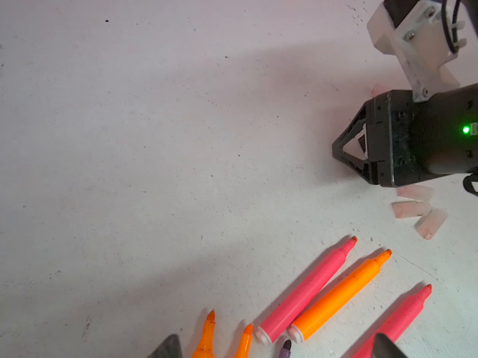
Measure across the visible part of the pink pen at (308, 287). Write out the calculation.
True size ≈ 12.0 cm
Edges: (259, 341), (356, 237)
Size in the image = √((356 − 259)² + (341 − 237)²) = 142 px
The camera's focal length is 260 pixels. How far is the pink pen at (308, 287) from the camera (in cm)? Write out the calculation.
Depth = focal length × true size / size in the image = 260 × 12.0 / 142 = 22.0 cm
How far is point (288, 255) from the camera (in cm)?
23.0
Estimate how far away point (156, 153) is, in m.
0.243
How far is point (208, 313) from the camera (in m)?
0.196
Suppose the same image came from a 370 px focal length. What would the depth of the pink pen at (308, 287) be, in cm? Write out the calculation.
Depth = focal length × true size / size in the image = 370 × 12.0 / 142 = 31.3 cm
